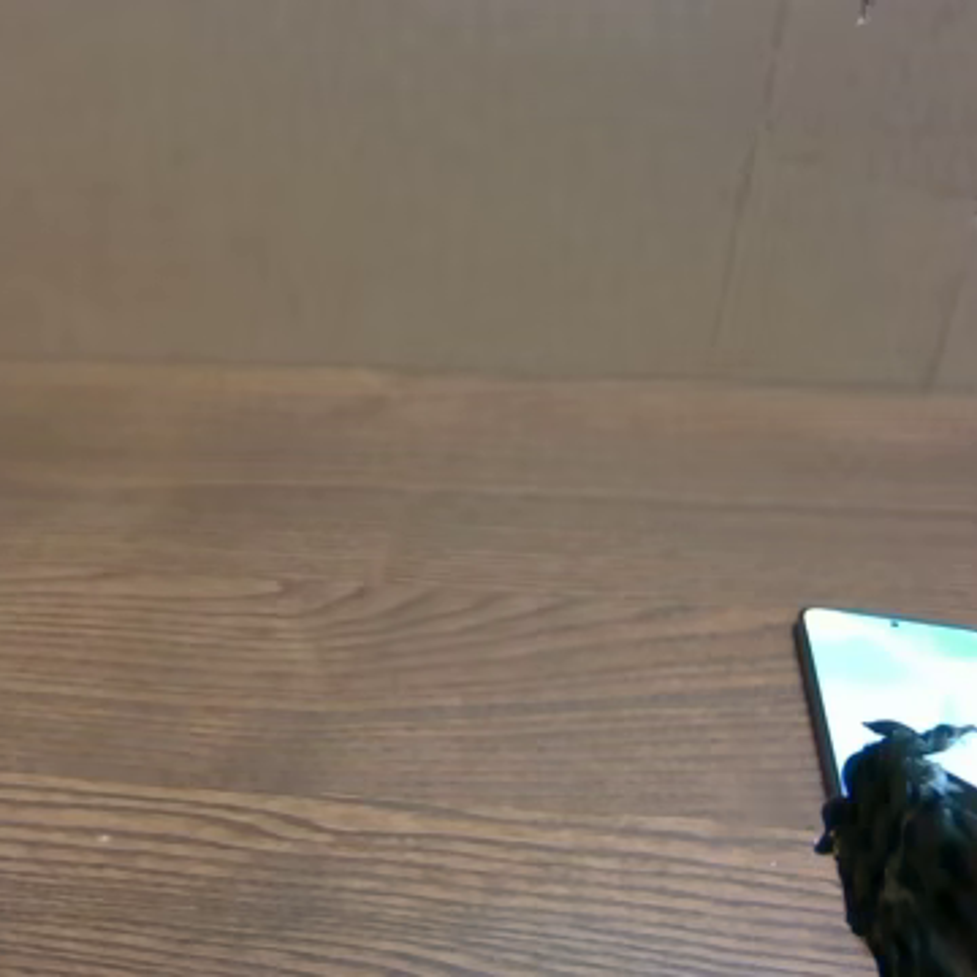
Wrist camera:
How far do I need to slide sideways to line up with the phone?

0.21 m right

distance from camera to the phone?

0.34 m

